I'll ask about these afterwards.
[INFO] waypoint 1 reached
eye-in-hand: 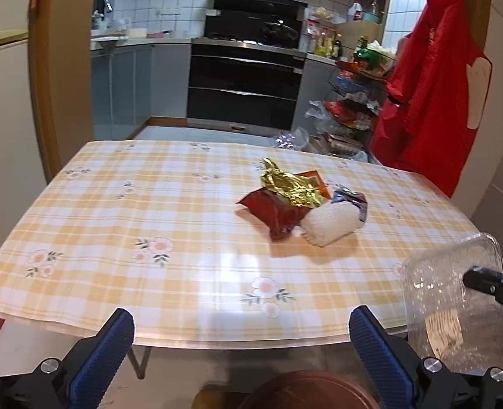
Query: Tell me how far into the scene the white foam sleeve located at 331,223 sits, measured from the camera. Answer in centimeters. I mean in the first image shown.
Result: The depth at the white foam sleeve located at 331,223 is 44.1 cm.
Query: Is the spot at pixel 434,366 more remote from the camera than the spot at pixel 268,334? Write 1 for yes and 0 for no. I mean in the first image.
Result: 0
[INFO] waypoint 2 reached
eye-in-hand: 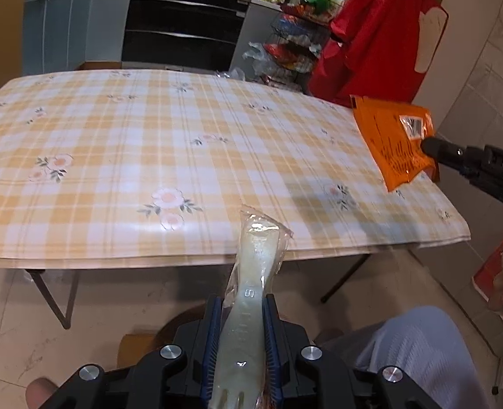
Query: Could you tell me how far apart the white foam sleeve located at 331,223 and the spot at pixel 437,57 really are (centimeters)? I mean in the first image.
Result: Taking depth into account, the white foam sleeve located at 331,223 and the spot at pixel 437,57 are 77.2 cm apart.
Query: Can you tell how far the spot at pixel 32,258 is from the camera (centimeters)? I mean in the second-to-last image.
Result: The camera sees the spot at pixel 32,258 at a depth of 32.2 cm.
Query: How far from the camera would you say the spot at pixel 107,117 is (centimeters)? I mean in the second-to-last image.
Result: In camera coordinates, the spot at pixel 107,117 has a depth of 137.7 cm.
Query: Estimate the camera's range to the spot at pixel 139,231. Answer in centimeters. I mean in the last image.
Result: Measured from the camera, the spot at pixel 139,231 is 26.7 cm away.
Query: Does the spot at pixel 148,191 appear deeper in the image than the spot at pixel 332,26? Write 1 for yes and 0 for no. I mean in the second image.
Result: 0
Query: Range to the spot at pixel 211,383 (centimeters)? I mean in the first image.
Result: The estimated depth of the spot at pixel 211,383 from the camera is 64.3 cm.
